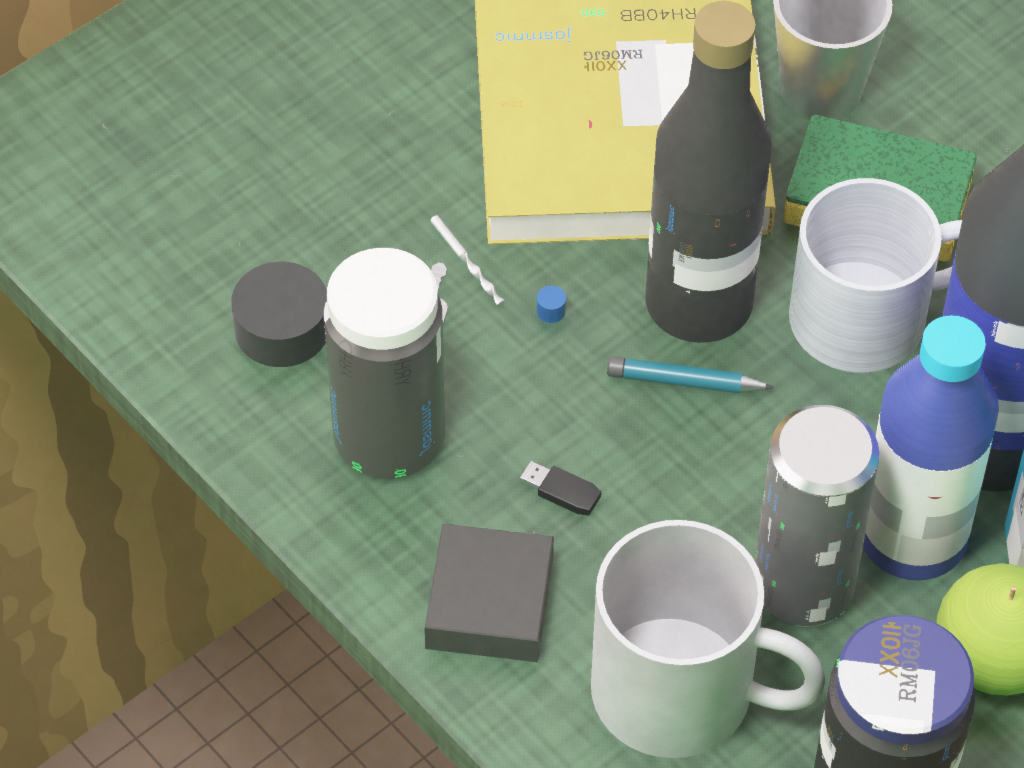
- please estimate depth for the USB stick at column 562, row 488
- 5.5 ft
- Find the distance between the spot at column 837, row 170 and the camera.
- 5.8 ft
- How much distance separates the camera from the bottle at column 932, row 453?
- 5.1 ft
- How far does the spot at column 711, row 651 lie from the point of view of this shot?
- 5.3 ft
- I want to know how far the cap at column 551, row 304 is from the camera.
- 5.7 ft
